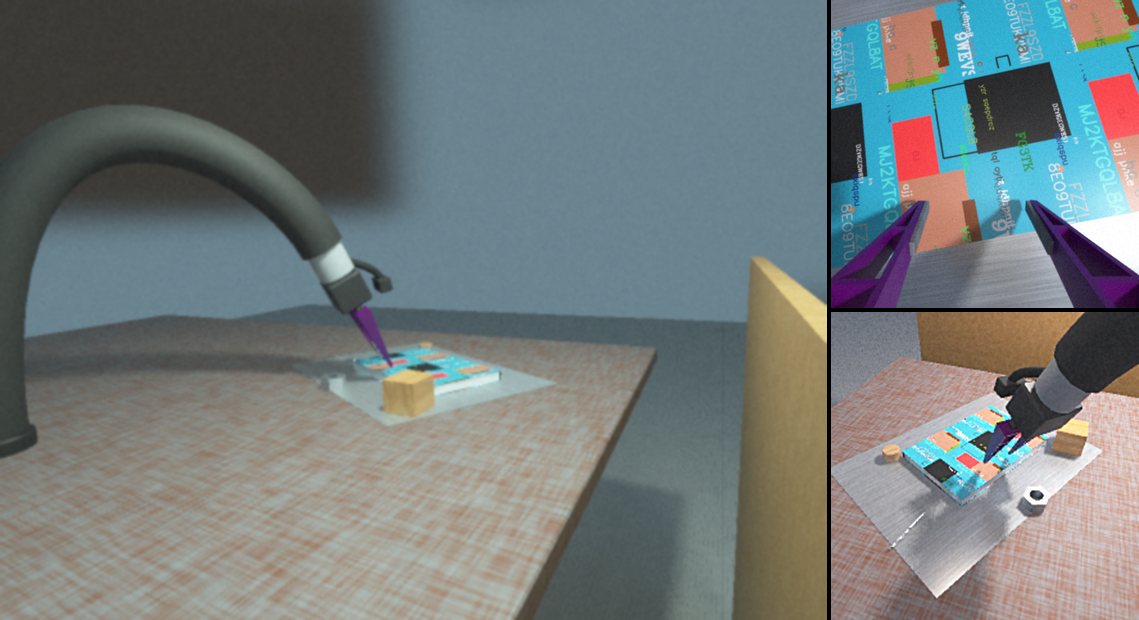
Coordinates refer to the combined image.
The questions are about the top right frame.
How far is the point at (x=921, y=42) from me, looking through this camera? Answer in a sentence.
It's about 16.3 centimetres away.
I want to know how far the book near (x=987, y=120) is from the camera. Tell me briefly.
About 14.9 centimetres.
How far does the camera sit from the point at (x=957, y=83)? Tell me briefly.
Estimated at 15.5 centimetres.
Are the camera and the point at (x=1098, y=83) less than 6.7 centimetres apart? Reply YES or NO.
NO.
From this vantage point, how far off is the point at (x=1028, y=112)? Tell me briefly.
14.9 centimetres.
From where this photo was taken, how far away is the point at (x=1102, y=46)? Tell me briefly.
15.7 centimetres, roughly.
Is the point at (x=1119, y=5) nearer the camera than the point at (x=914, y=303), or is it the reverse? Answer in a sentence.
The point at (x=914, y=303) is closer.
